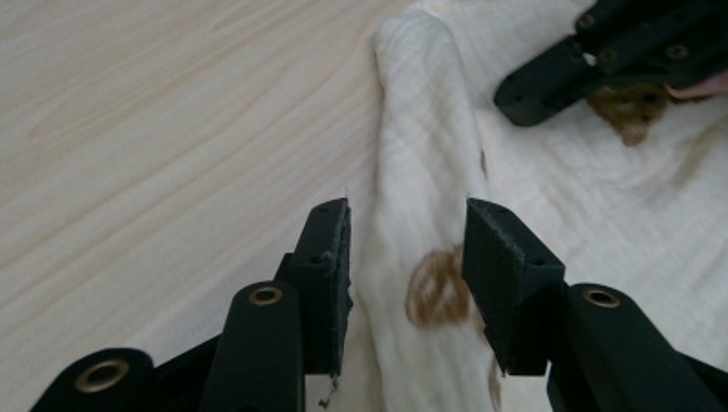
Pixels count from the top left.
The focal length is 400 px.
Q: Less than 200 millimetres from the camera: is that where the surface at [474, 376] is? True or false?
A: True
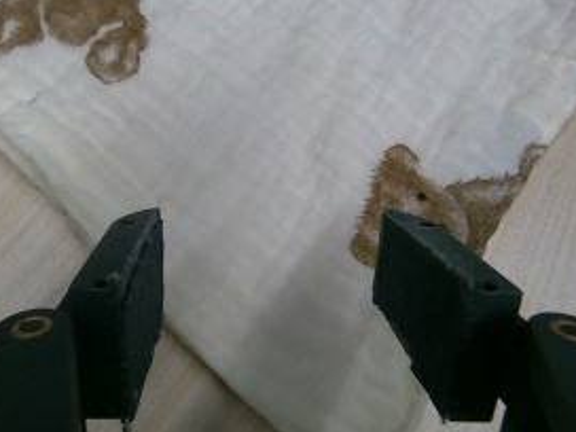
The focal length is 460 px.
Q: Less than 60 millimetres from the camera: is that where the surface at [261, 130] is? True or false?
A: False
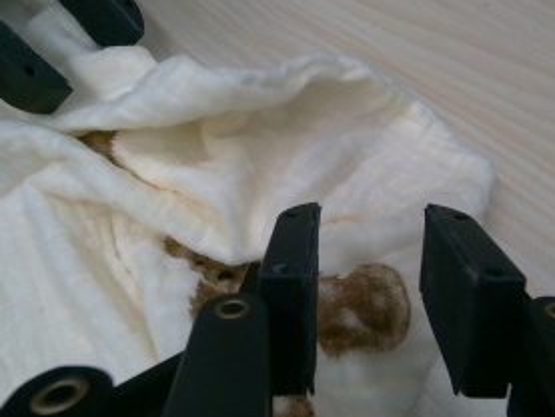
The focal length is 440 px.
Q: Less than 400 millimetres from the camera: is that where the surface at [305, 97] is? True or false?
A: True
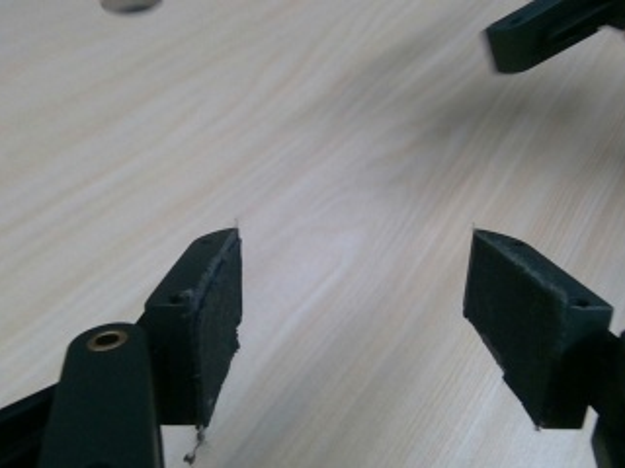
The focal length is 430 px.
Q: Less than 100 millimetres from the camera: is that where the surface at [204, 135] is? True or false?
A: False
